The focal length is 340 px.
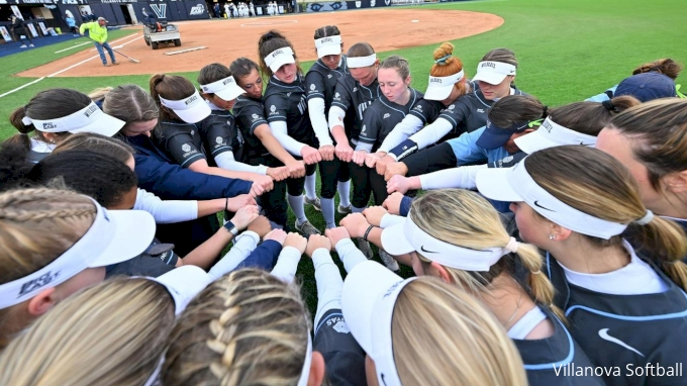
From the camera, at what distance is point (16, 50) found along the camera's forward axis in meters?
20.9

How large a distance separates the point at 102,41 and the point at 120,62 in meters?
1.05

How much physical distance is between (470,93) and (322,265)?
2.45 meters

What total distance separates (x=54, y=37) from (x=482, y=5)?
119ft

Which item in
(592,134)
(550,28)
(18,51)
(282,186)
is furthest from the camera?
(18,51)

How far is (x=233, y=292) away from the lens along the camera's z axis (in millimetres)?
1019

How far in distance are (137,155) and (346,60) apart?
8.29 ft

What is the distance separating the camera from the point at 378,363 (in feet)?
3.51

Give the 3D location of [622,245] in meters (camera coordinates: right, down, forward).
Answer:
(1.24, 0.23, 1.50)

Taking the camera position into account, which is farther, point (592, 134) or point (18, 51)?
point (18, 51)

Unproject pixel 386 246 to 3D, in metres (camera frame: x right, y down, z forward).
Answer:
(0.25, 0.30, 1.94)

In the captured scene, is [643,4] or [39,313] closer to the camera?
[39,313]

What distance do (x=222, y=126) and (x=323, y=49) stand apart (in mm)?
1645

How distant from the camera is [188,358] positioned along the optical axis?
0.85m

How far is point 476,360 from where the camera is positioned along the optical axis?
897 mm

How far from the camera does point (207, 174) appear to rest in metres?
2.67

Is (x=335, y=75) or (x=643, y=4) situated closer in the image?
(x=335, y=75)

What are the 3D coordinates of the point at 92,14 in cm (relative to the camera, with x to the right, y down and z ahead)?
(-2102, -1493, 2845)

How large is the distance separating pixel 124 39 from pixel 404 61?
25.8 m

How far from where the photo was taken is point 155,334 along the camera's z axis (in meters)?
0.97

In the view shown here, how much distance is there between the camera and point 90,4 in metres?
29.0

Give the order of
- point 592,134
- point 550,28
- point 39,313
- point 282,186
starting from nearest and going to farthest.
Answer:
point 39,313 → point 592,134 → point 282,186 → point 550,28

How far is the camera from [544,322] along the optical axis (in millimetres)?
1307
